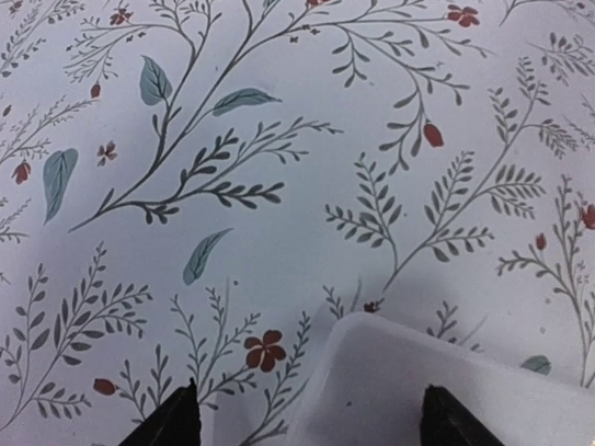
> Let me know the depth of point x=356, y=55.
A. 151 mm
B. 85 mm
A
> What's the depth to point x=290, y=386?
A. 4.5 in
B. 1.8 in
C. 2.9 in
A
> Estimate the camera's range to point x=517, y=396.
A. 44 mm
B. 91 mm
B
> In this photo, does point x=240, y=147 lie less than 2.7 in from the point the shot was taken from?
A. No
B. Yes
A
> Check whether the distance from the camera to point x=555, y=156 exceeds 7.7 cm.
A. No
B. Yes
B
